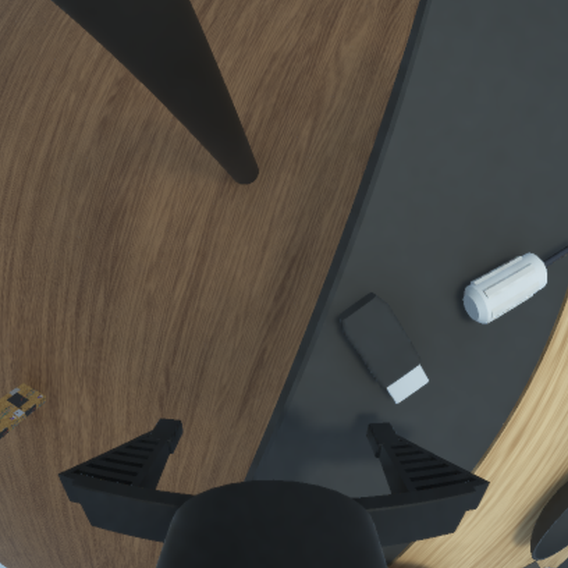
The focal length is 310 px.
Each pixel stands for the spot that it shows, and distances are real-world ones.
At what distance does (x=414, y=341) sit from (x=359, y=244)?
5.1cm

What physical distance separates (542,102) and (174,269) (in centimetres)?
105.0

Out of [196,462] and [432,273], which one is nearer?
[432,273]

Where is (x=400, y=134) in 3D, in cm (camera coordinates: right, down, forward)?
(5.0, -6.6, 11.9)

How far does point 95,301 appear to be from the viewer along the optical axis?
3.421 ft

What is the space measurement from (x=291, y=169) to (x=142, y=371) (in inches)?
35.82

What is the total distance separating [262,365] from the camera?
1.078 metres

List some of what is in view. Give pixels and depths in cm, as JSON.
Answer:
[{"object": "bowl", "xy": [565, 501], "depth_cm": 12.3}, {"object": "plug", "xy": [383, 345], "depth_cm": 12.1}, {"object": "screwdriver", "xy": [508, 284], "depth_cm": 11.0}]

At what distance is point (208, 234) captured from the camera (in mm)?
1010

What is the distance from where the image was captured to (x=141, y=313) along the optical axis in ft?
3.445

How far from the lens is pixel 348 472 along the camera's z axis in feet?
0.474

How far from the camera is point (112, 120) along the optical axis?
37.05 inches

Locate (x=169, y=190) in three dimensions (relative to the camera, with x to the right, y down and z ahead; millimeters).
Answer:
(-385, -327, 986)

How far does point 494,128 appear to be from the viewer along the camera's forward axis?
0.117 m

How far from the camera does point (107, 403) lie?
1.108 metres

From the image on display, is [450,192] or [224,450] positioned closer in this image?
[450,192]

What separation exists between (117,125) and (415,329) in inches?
47.92
